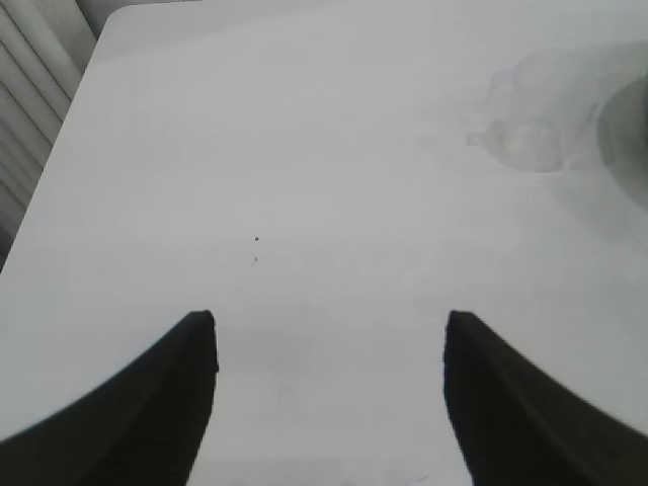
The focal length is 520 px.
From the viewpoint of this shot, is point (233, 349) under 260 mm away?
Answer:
No.
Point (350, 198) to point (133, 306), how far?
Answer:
About 189 mm.
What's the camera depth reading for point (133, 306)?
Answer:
About 389 mm.
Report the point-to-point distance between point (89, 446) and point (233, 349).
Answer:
About 305 mm.
